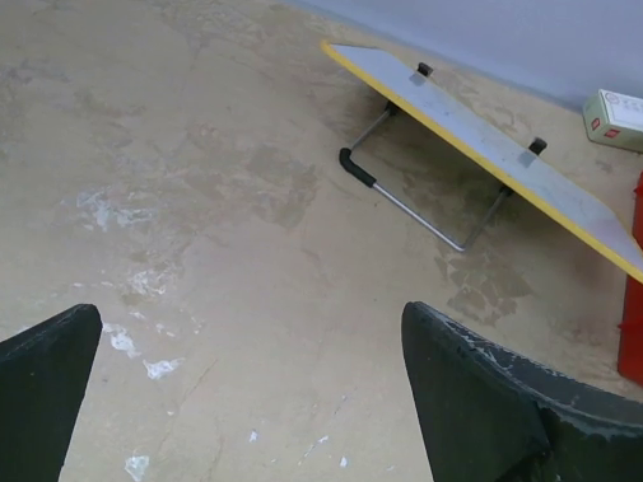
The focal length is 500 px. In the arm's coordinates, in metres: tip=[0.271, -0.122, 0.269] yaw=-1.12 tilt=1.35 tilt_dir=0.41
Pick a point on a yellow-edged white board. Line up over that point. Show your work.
Yellow-edged white board: at (438, 113)
Going straight down, the gripper lands at: (200, 431)
Gap right in the image ~ 0.168 m
Gap up in the image ~ 0.226 m
Image right, in the arm's axes = (cos(yaw), sin(yaw)) = (cos(-1.12), sin(-1.12)) = (0.436, -0.900)
Image up, in the arm's axes = (-sin(yaw), cos(yaw)) = (0.900, 0.436)
Move = gap right * image right + gap up * image up = 0.168 * (0.436, -0.900) + 0.226 * (0.900, 0.436) = (0.277, -0.053) m
Goal = tip + move = (0.271, -0.122) + (0.277, -0.053) = (0.548, -0.175) m
Length of the move = sqrt(0.277**2 + (-0.053)**2) = 0.282 m
Lined up before the move (within 0.02 m)? 0.282 >= 0.02, so no
